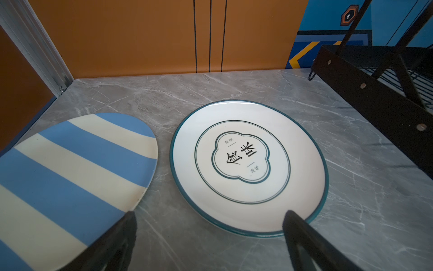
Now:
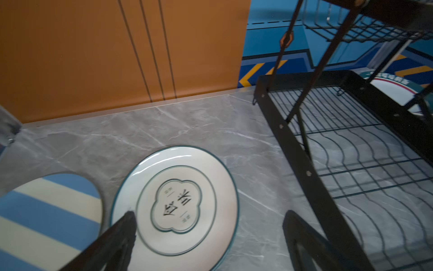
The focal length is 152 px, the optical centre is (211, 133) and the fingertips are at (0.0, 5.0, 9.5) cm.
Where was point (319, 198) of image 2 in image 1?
out of view
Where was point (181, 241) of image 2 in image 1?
[253, 190]
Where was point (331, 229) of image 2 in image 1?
out of view
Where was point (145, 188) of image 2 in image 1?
[202, 136]
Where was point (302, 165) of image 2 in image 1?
[406, 119]
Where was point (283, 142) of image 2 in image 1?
[366, 102]
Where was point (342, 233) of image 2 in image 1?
out of view
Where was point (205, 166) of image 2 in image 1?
[271, 122]
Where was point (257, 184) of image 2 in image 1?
[333, 149]
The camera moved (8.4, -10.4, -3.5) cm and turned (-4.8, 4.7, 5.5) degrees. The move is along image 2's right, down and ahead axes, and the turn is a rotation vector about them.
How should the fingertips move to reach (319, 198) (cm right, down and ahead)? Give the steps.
In image 1: out of view, so can't triangulate
Estimated depth ≈ 22.5 cm
Right of the camera ≈ 16.1 cm
Down from the camera ≈ 9.1 cm
From the fingertips = (right, down, depth) - fingertips = (16.1, 9.1, 22.5) - (0.0, 5.0, 9.5) = (16.1, 4.1, 13.0) cm
If I closed now, would that point be between the fingertips? no
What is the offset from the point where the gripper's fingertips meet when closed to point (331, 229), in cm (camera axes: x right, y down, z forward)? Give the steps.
In image 1: out of view, so can't triangulate
Estimated depth ≈ 20.8 cm
Right of the camera ≈ 16.5 cm
Down from the camera ≈ 12.4 cm
From the fingertips = (right, down, depth) - fingertips = (16.5, 12.4, 20.8) - (0.0, 5.0, 9.5) = (16.5, 7.4, 11.3) cm
If I closed now, would that point be between the fingertips? no
